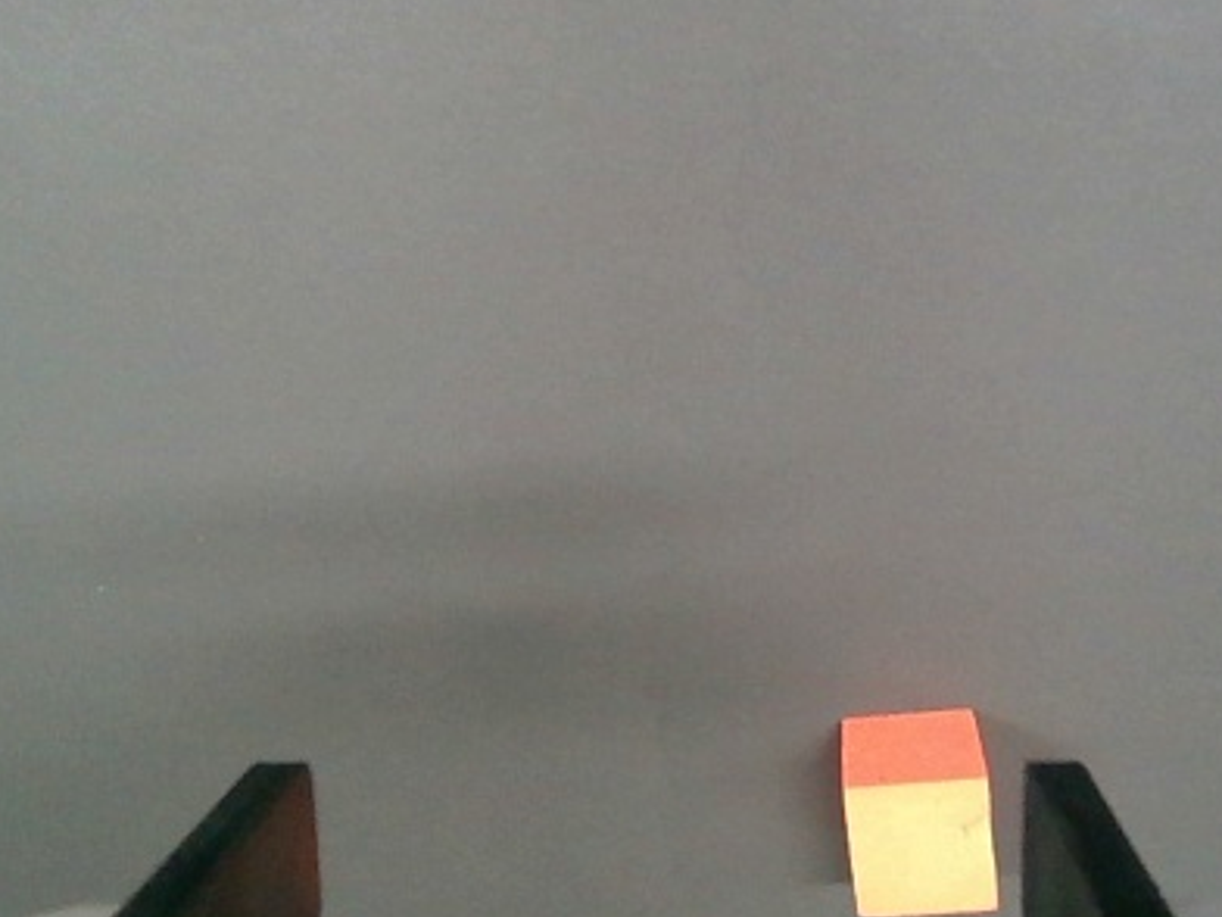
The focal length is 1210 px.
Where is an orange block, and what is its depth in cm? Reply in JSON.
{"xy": [914, 765], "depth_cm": 51.7}
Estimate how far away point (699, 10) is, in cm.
50.1
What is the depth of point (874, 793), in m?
0.50
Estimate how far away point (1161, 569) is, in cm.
53.4
